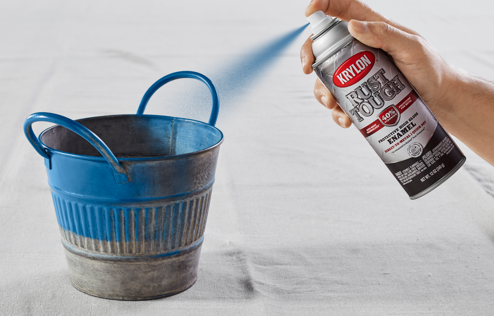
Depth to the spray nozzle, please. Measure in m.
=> 0.716 m
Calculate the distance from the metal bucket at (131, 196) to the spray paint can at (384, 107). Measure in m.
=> 0.268 m
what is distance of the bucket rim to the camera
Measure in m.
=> 0.721 m
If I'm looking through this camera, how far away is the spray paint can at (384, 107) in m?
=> 0.720 m
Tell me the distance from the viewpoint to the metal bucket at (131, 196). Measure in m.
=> 0.738 m
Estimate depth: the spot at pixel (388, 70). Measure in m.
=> 0.721 m
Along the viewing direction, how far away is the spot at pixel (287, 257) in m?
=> 0.897 m
